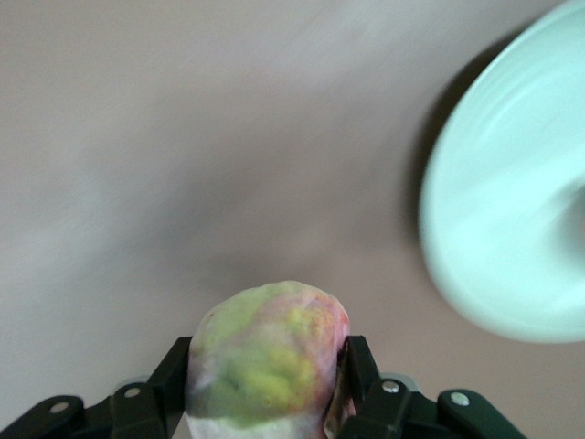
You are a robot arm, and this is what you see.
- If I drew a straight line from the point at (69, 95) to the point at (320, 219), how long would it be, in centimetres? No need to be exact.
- 18 cm.
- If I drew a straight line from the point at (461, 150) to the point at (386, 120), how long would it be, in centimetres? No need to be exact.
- 5 cm.
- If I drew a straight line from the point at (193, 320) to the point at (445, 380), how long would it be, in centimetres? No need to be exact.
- 22 cm.
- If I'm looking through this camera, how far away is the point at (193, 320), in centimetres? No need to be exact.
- 28 cm.
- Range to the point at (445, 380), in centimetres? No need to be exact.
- 30 cm.
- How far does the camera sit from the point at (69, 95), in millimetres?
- 223 mm.
